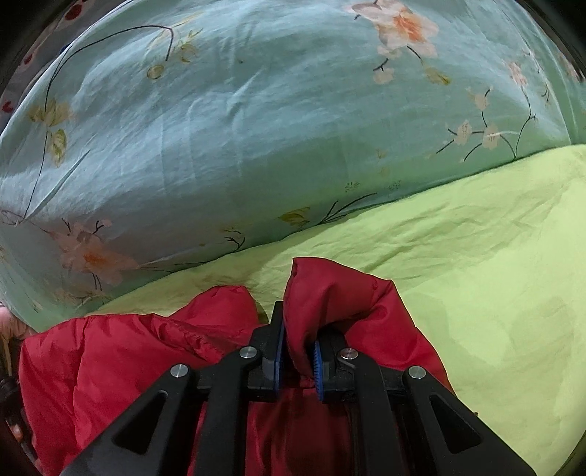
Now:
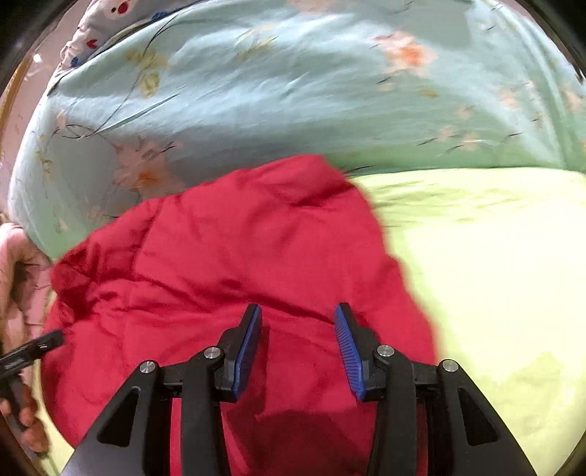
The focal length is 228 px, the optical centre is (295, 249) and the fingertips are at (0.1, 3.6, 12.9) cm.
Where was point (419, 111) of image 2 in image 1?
[432, 106]
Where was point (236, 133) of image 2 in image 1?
[170, 193]
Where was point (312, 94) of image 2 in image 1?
[272, 105]
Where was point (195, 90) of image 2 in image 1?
[106, 141]
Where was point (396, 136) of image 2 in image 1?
[406, 148]
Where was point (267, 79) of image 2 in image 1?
[197, 97]
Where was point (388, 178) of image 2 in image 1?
[403, 209]
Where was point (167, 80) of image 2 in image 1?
[73, 135]
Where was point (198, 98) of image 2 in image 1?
[112, 152]
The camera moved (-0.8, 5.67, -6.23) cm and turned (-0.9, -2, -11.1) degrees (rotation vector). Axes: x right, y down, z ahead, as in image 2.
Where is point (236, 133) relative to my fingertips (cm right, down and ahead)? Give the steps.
In image 1: (170, 193)
Lens distortion: large, but it has little effect on this depth
Without the rotation = (170, 193) rotated by (0.9, 2, 11.1) degrees = (193, 168)
Disparity in x = 193 - 236 = -43 px
Pixels from centre = 193 - 295 = -102 px
Depth = (focal length * move right - pixels from centre * move ahead) / disparity = (228 * (-0.8) - (-102) * (-6.23)) / (-43) = (-182.4 - 635.46) / (-43) = -817.86 / (-43) = 19.0 cm
Right of the camera ≈ -5.6 cm
Down from the camera ≈ -11.0 cm
From the fingertips = (right, down, depth) - fingertips = (-5.6, -11.0, 19.0) - (0.1, 3.6, 12.9) = (-5.7, -14.6, 6.1) cm
Would the fingertips close on that exact spot? no
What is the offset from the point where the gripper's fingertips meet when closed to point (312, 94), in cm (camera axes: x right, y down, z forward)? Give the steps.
In image 1: (272, 105)
Lens distortion: too large to triangulate
Depth ≈ 16.5 cm
Right of the camera ≈ 1.4 cm
Down from the camera ≈ -13.6 cm
From the fingertips = (right, down, depth) - fingertips = (1.4, -13.6, 16.5) - (0.1, 3.6, 12.9) = (1.3, -17.2, 3.6) cm
Would the fingertips close on that exact spot? no
